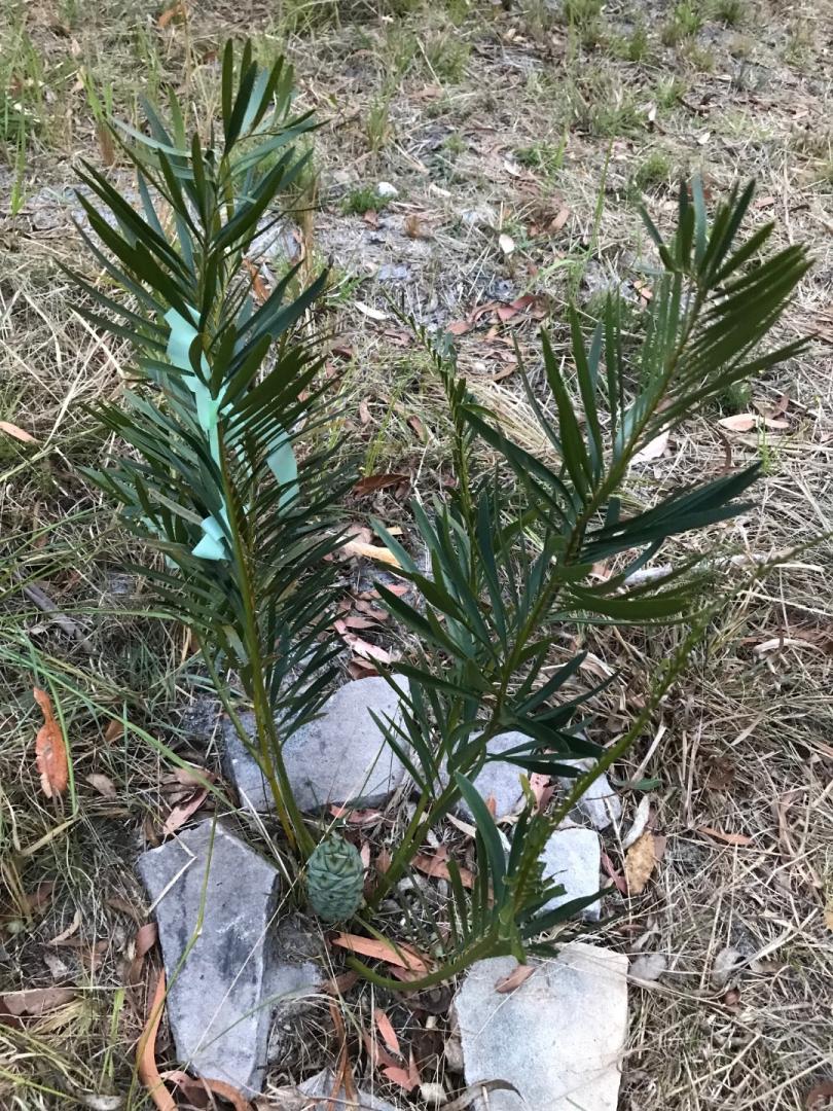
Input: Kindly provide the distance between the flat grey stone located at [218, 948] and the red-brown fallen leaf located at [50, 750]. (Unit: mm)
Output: 271 mm
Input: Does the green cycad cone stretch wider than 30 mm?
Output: yes
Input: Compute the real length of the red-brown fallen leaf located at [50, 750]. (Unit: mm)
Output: 112 mm
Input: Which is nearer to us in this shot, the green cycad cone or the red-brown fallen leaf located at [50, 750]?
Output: the green cycad cone
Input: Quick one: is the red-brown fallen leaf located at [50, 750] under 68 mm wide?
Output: yes
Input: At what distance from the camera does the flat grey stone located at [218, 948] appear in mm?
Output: 1155 mm
